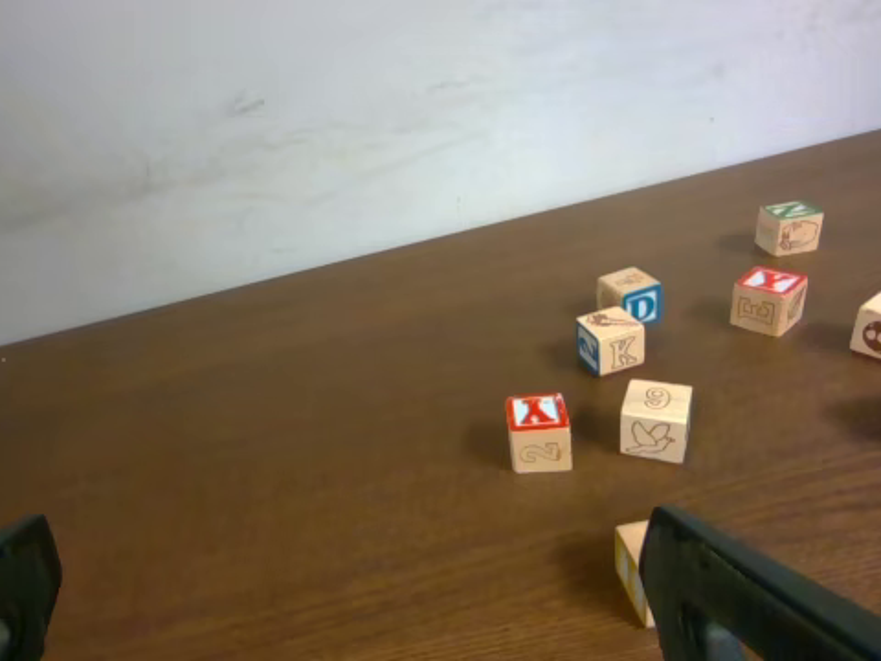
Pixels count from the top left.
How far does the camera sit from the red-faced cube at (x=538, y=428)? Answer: That's 311 millimetres.
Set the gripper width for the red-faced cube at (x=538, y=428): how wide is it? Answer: Looks like 31 millimetres.
